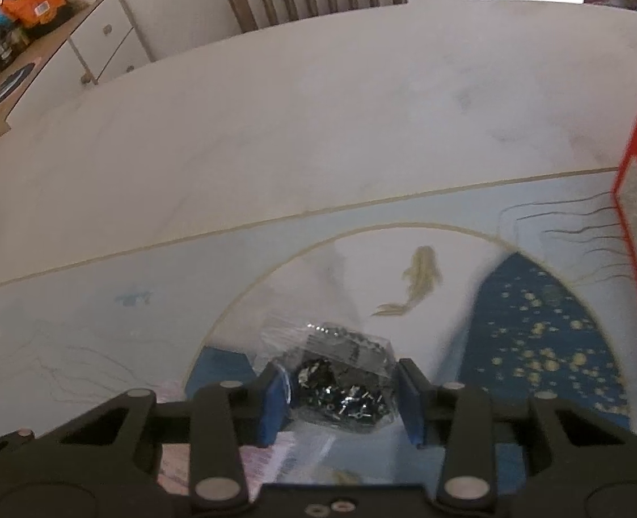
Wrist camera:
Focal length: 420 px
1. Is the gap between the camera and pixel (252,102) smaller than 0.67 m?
Yes
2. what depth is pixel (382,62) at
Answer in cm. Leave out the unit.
36.0
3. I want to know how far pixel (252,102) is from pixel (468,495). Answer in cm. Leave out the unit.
37.0
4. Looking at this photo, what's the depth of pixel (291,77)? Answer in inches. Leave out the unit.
14.8
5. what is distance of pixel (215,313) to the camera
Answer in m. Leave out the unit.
0.254
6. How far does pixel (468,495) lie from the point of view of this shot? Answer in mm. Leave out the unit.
53
